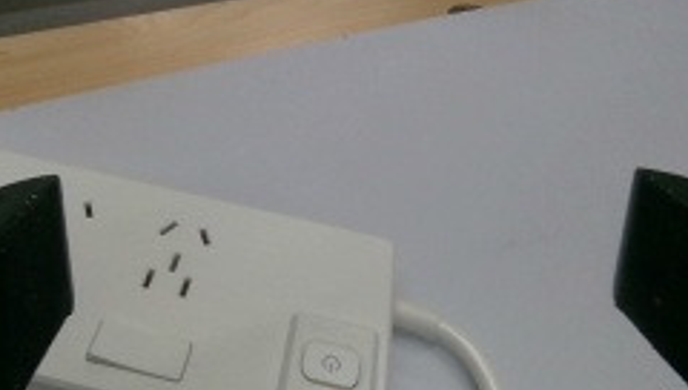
Question: Distance between the spot at (276, 374) and the spot at (485, 93) please
A) 11.5 centimetres
B) 24.1 centimetres
Answer: B)

Question: Depth estimate for the spot at (474, 150), please.
A) 14.5 centimetres
B) 33.5 centimetres
C) 22.0 centimetres
D) 9.5 centimetres
Answer: B)

Question: Which one is less deep in the scene, the spot at (485, 93) or the spot at (276, 374)?
A) the spot at (485, 93)
B) the spot at (276, 374)
Answer: B)

Question: I want the one farther from the camera, the spot at (526, 136) or the spot at (276, 153).
A) the spot at (526, 136)
B) the spot at (276, 153)
Answer: A)

Question: In terms of depth, which comes first from the camera: the spot at (130, 173) or the spot at (184, 58)?
A) the spot at (184, 58)
B) the spot at (130, 173)
Answer: B)

